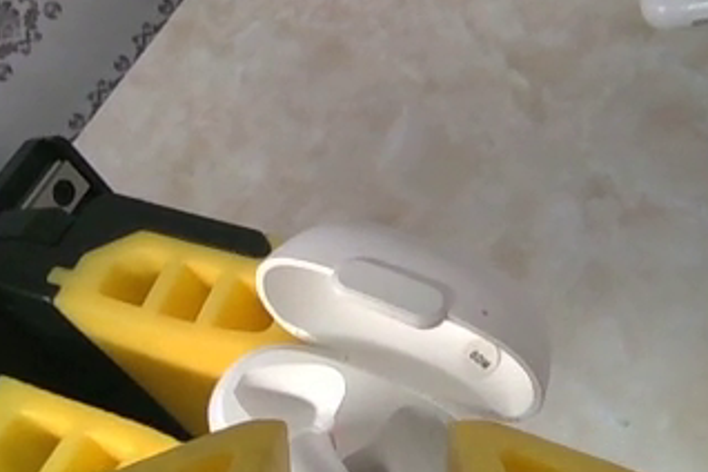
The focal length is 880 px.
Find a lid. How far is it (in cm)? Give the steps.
Pixel: (439, 323)
Edge pixels: (277, 249), (548, 375)
Size in the image = sqrt((548 - 277)**2 + (375 - 249)**2) = 299 px
Actual size ~ 4.2 cm
Distance from the camera = focal length * actual size / size in the image = 880 * 4.2 / 299 = 12.4 cm
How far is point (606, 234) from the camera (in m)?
0.413
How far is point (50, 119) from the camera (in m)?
0.701
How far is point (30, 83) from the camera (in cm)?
68.0
